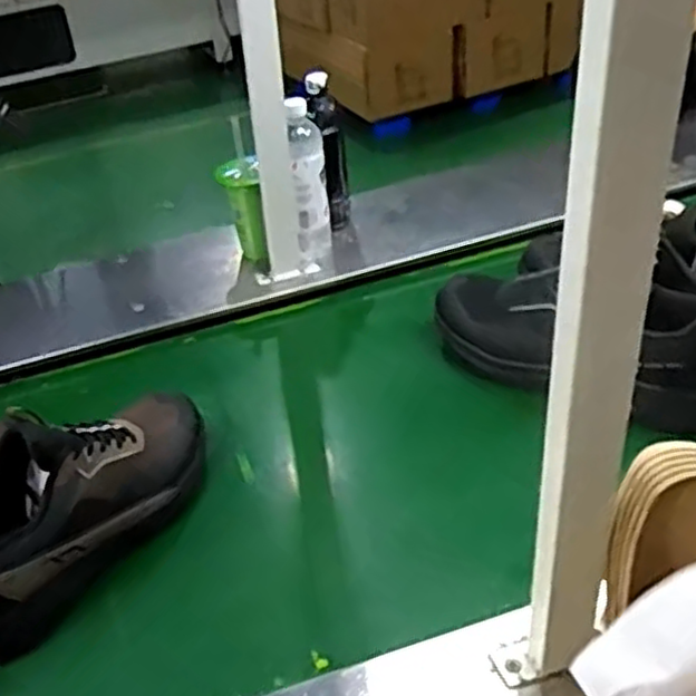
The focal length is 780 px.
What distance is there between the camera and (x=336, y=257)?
3.693 feet

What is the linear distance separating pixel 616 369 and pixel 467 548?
40.2 cm

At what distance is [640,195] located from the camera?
38.5 cm

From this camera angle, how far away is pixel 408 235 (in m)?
1.155

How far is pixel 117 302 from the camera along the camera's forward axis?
128.4 cm

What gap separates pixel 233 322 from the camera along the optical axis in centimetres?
102.9

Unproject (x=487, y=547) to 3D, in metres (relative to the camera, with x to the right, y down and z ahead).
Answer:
(0.135, 0.199, 0.796)

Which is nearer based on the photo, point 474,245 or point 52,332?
point 474,245

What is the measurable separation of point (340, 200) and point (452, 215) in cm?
16.2

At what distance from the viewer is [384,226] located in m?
1.177

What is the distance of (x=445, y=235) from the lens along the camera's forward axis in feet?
3.727

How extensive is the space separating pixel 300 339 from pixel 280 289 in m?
0.108

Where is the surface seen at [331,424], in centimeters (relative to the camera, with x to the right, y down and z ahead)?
(-2.2, 8.7, 89.2)

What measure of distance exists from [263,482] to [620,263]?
1.640 ft

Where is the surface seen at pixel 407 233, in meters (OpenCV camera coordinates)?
(0.081, -0.165, 1.157)

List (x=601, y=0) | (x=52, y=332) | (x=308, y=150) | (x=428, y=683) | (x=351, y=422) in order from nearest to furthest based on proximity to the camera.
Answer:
(x=601, y=0), (x=428, y=683), (x=351, y=422), (x=308, y=150), (x=52, y=332)

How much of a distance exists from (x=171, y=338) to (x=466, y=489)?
43.6 centimetres

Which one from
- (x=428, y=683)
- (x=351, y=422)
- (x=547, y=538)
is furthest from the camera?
(x=351, y=422)

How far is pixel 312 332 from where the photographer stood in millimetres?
1018

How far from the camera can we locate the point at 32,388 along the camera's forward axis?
3.218 feet

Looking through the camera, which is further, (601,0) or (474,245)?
(474,245)

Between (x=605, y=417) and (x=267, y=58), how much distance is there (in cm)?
64.6
